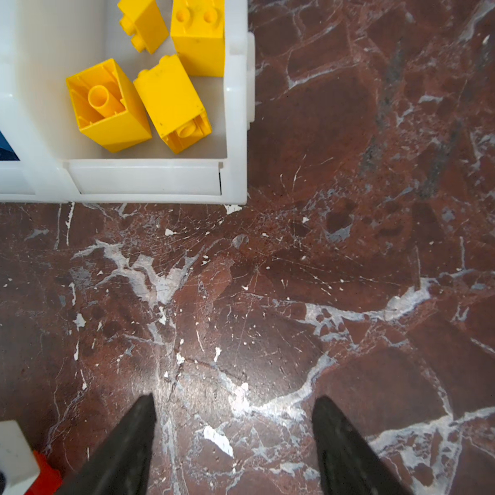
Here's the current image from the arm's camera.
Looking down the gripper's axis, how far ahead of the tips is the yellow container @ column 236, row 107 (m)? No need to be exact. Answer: It's 0.08 m.
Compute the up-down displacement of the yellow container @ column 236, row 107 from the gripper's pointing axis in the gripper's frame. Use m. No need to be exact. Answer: Jog 0.08 m up.
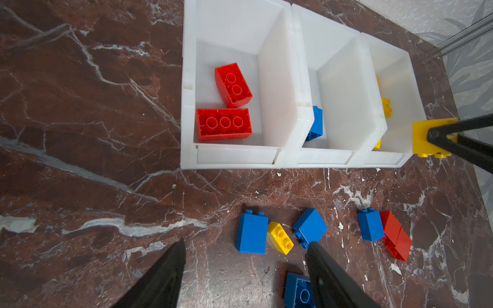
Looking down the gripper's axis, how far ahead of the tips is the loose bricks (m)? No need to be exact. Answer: It's 0.07 m.
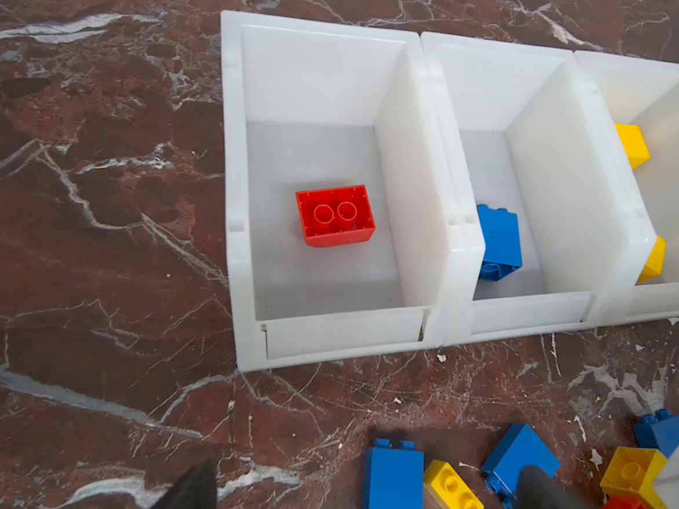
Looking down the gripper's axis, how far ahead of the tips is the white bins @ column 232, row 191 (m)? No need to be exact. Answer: It's 0.12 m.
